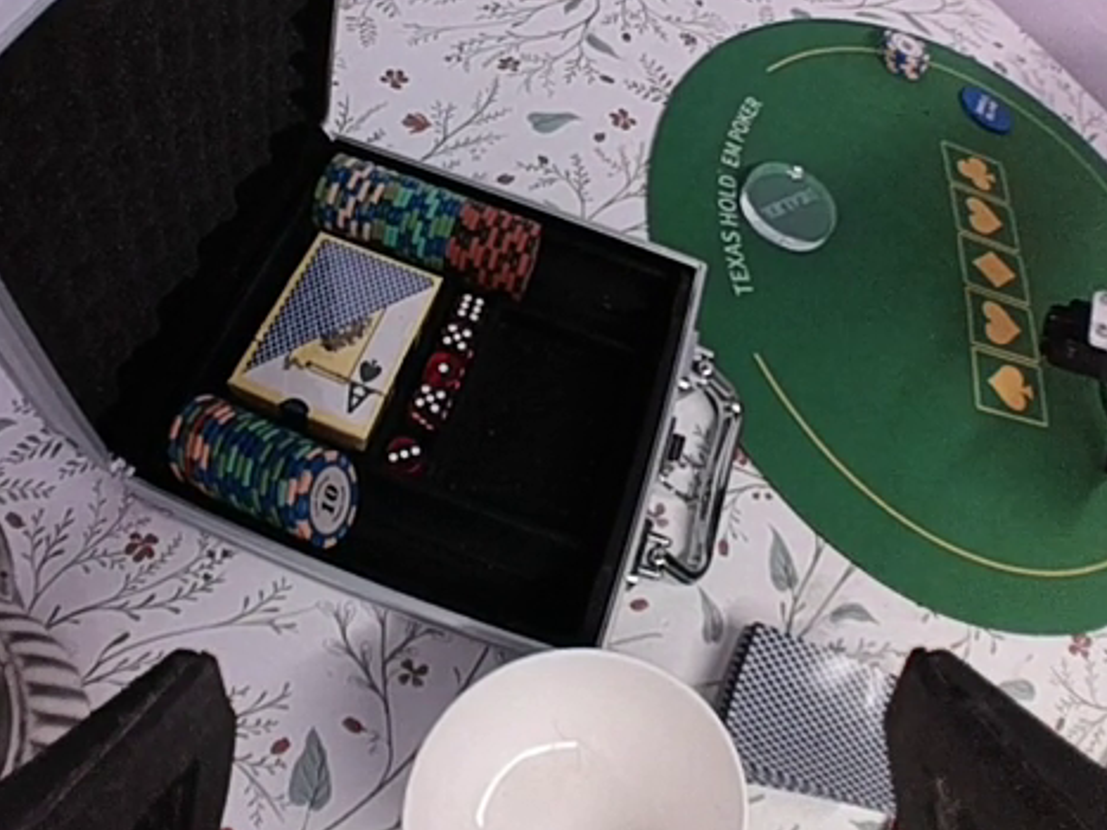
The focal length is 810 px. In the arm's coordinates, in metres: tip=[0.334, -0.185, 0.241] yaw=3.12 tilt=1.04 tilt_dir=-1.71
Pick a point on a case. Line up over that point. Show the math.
Case: at (86, 122)
Going straight down, the gripper lands at: (454, 744)
Error right in the image ≈ -0.125 m
Error up in the image ≈ 0.142 m
Image right, in the arm's axes = (cos(yaw), sin(yaw)) = (cos(3.12), sin(3.12)) = (-1.000, 0.022)
Image up, in the arm's axes = (-sin(yaw), cos(yaw)) = (-0.022, -1.000)
Move = error right · image right + error up · image up = -0.125 · (-1.000, 0.022) + 0.142 · (-0.022, -1.000) = (0.122, -0.145) m
Goal = tip + move = (0.334, -0.185) + (0.122, -0.145) = (0.456, -0.330) m
Length of the move = √(0.122² + (-0.145)²) = 0.189 m
Lined up already (within 0.02 m)? 0.189 ≥ 0.02, so no
